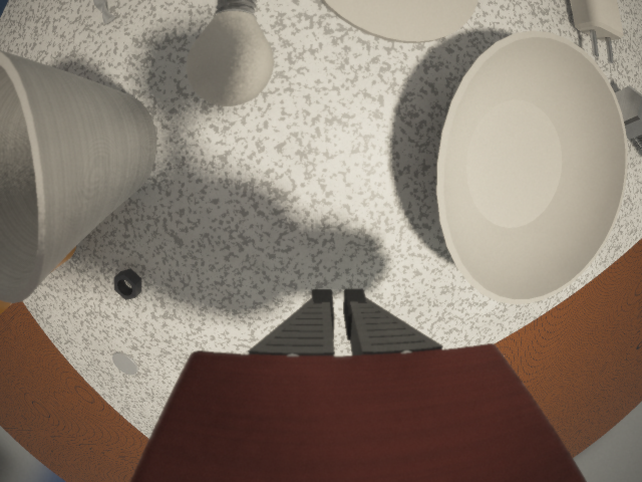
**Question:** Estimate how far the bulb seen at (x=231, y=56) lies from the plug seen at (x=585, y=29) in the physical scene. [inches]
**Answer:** 8.2 inches

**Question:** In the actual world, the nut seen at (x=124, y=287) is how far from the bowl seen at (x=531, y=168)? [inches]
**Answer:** 9.9 inches

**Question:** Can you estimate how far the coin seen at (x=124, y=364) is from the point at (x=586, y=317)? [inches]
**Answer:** 70.4 inches

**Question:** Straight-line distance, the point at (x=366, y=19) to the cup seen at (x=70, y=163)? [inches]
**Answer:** 5.1 inches

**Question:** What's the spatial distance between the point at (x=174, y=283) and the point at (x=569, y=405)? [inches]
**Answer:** 101.4 inches

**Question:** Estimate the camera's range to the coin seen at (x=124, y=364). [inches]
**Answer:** 7.2 inches

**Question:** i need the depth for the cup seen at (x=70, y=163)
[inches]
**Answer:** 2.4 inches

